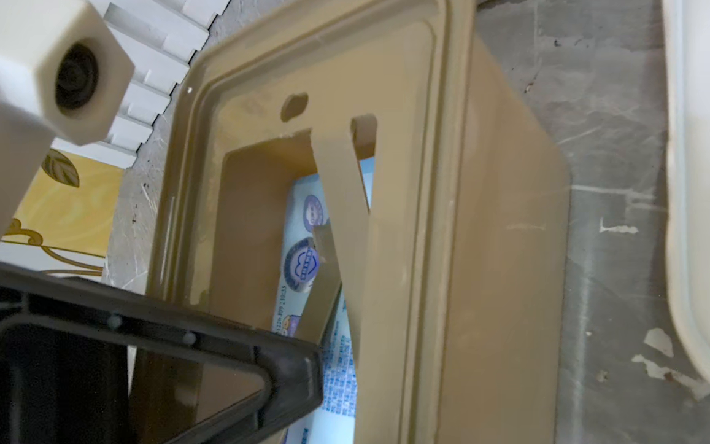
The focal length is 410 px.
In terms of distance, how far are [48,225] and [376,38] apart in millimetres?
515

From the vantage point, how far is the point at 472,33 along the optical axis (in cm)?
8.8

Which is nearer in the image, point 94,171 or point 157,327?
point 157,327

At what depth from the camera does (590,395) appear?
5.15 inches

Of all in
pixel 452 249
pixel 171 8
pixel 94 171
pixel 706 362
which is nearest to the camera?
pixel 452 249

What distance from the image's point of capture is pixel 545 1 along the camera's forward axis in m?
0.177

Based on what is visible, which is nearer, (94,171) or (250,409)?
(250,409)

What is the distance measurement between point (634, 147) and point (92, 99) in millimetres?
172

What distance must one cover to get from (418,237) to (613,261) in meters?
0.093

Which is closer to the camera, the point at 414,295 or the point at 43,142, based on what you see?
the point at 414,295

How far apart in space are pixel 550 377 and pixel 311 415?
0.081m

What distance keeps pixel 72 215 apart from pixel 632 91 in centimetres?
55.4

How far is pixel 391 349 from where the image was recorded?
8.5cm

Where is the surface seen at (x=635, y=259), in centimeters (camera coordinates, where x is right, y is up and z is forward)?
(9.8, -1.2, 13.1)

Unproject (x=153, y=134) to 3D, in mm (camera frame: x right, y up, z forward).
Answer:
(-188, 75, 442)

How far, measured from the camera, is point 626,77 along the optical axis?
0.480ft

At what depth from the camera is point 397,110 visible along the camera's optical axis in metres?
0.100

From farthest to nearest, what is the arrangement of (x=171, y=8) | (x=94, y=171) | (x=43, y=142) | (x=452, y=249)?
(x=94, y=171), (x=171, y=8), (x=43, y=142), (x=452, y=249)

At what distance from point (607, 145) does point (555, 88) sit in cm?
3.3

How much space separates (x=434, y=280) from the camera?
8.2cm

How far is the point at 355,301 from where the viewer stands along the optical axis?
9.9 cm

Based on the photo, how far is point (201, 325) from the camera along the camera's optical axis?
12.0 centimetres

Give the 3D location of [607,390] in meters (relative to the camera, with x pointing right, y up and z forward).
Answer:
(0.088, -0.054, 0.127)
